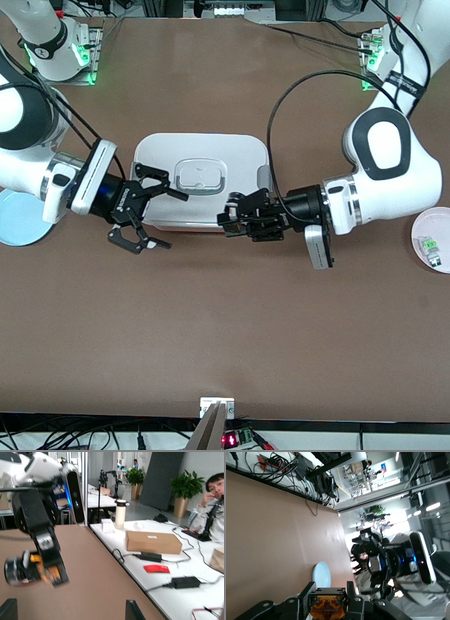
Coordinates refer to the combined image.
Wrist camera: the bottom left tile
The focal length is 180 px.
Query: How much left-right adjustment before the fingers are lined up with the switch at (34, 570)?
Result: 81 mm to the left
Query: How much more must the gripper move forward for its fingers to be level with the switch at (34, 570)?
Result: approximately 174 mm
